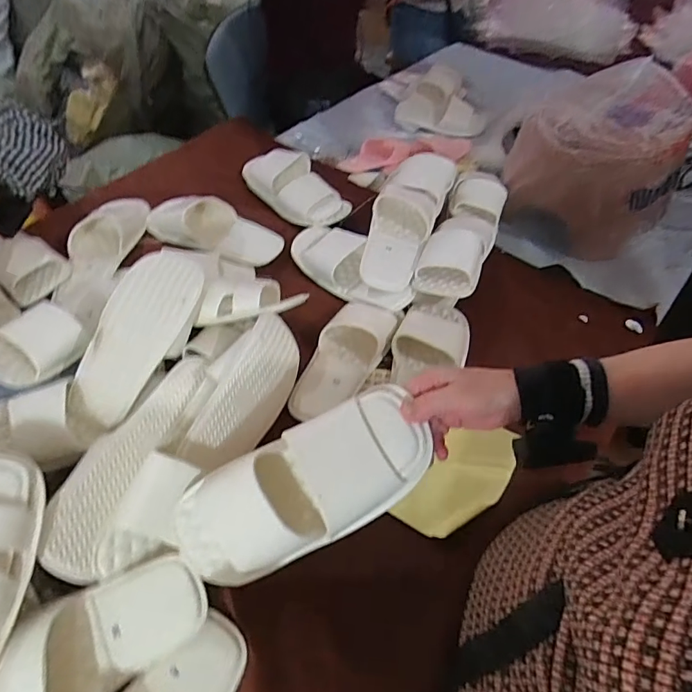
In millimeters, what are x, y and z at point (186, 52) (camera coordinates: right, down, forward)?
(-719, -1318, 2071)

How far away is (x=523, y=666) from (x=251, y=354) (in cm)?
40.6

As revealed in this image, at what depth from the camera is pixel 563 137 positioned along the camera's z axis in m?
0.82

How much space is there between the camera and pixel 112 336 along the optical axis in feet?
1.92

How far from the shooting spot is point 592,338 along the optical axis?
716 mm

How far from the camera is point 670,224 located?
0.98m

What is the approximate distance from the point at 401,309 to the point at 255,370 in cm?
24.4

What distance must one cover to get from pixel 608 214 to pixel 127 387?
86.7 centimetres

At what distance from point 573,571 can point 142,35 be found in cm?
271.8

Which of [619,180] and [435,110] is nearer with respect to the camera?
[619,180]

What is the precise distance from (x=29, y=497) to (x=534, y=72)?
1628 mm

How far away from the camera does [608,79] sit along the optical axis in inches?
35.17

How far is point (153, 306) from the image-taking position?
0.59 m

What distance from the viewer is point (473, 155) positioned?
112.3 centimetres

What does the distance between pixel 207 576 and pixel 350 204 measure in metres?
0.65

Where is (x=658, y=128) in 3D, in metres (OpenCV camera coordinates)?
(0.530, -0.370, 0.810)

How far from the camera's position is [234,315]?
25.25 inches

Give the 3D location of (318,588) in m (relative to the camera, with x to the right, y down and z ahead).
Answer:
(-0.029, 0.253, 0.507)

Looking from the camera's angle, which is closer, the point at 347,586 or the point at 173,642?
the point at 173,642

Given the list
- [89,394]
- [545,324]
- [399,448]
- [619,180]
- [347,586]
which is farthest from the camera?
[619,180]

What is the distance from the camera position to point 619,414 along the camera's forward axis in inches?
17.79

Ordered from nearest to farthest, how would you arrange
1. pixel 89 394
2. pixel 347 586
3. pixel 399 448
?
pixel 399 448 → pixel 347 586 → pixel 89 394

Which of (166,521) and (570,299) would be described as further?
(570,299)
